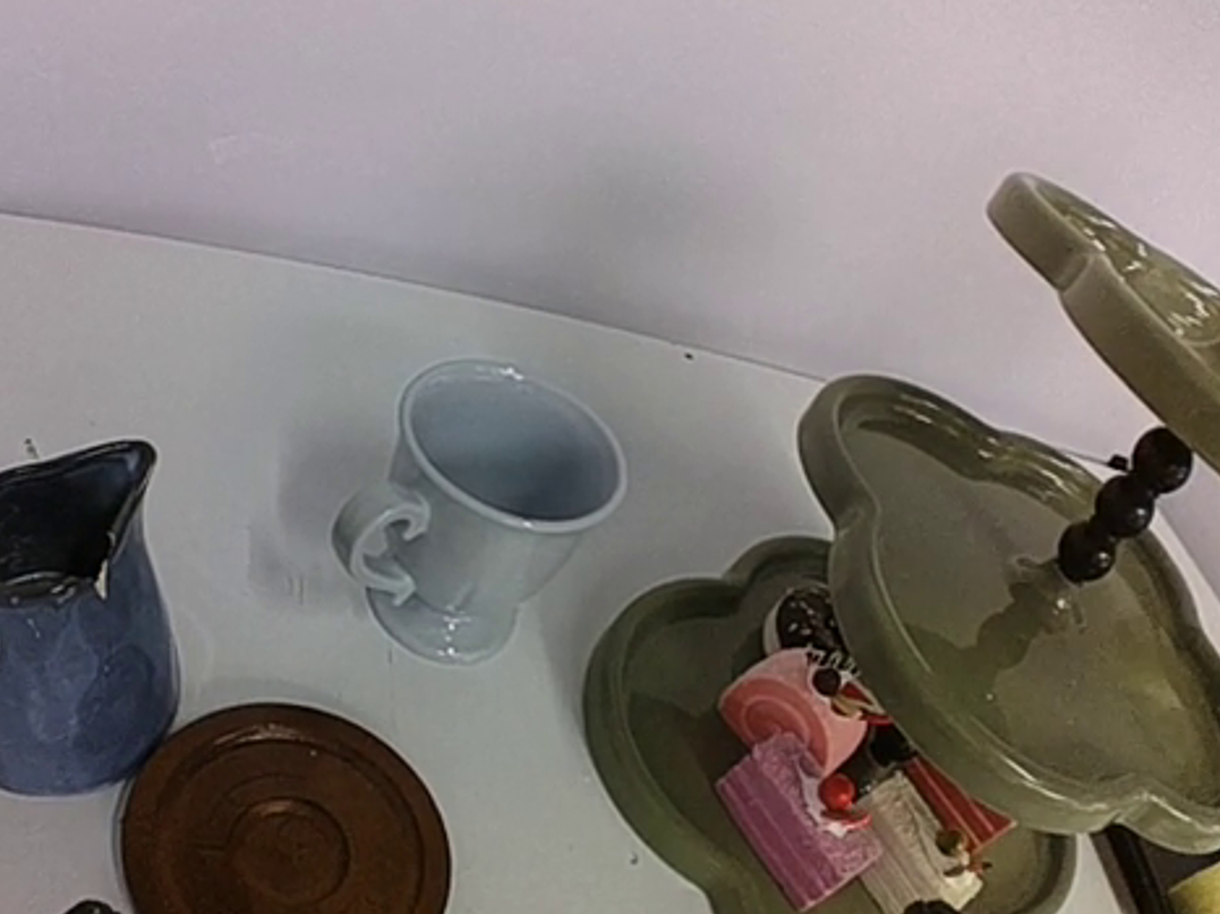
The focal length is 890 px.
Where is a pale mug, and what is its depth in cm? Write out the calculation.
Position in the image: (505, 471)
Opposite edges: (374, 615), (557, 390)
Size in the image = √((557 − 374)² + (615 − 390)²) = 290 px
Physical size ≈ 11.6 cm
Depth = focal length × physical size ÷ size in the image = 890 × 11.6 ÷ 290 = 35.6 cm
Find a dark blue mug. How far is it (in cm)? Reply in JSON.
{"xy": [40, 646], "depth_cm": 22.3}
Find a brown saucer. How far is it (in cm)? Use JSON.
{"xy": [286, 850], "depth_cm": 27.1}
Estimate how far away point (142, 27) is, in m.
0.412
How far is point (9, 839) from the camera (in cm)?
24.1
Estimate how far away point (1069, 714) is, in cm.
25.4
